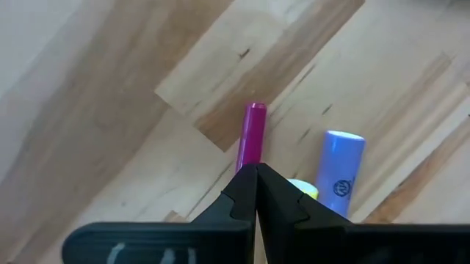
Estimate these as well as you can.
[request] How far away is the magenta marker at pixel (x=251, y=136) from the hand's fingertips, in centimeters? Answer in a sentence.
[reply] The gap from the gripper tips to the magenta marker at pixel (x=251, y=136) is around 1.9 centimeters.
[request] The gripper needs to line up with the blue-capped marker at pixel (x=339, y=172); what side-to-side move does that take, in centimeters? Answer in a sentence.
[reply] Compared with the fingertips, the blue-capped marker at pixel (x=339, y=172) sits off to the side by 3.9 centimeters to the right.
